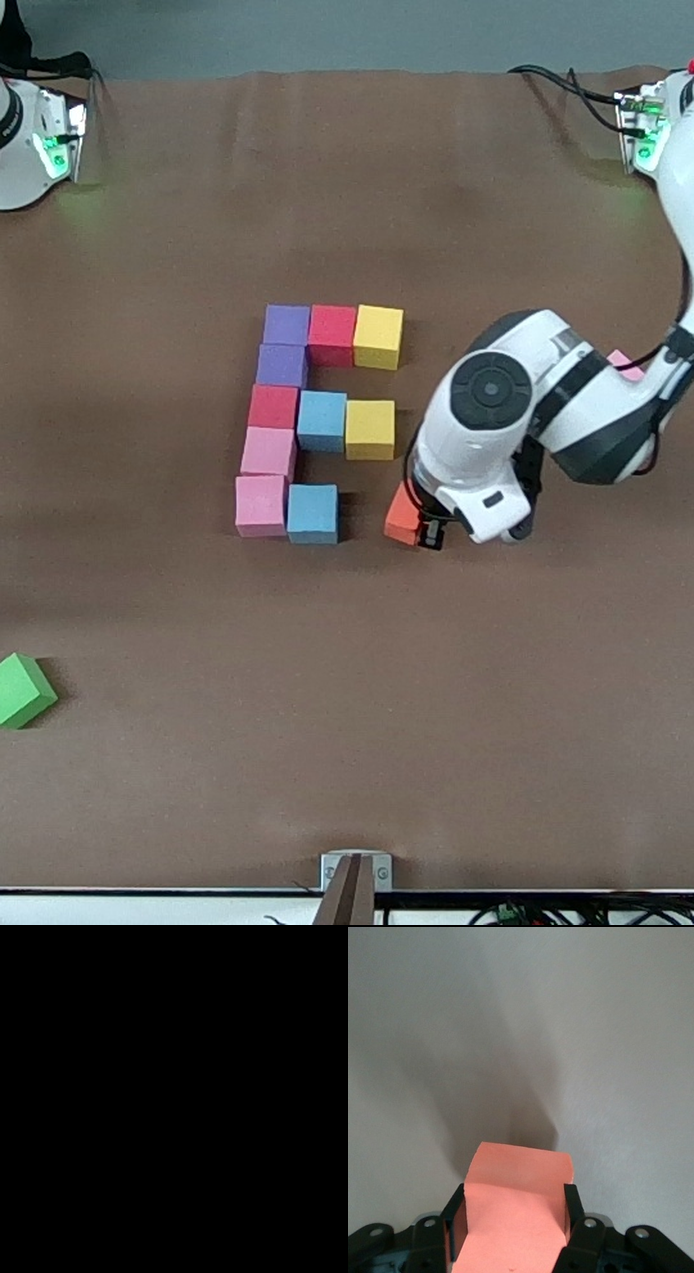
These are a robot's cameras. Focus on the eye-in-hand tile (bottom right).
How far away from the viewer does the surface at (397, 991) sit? 7.5 inches
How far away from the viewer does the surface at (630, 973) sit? 7.3 inches
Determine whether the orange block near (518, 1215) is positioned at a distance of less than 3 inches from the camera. No
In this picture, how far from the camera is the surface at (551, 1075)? 7.9 inches
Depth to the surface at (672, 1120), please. 8.2 inches
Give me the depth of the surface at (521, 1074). 7.9 inches
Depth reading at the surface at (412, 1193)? 8.9 inches
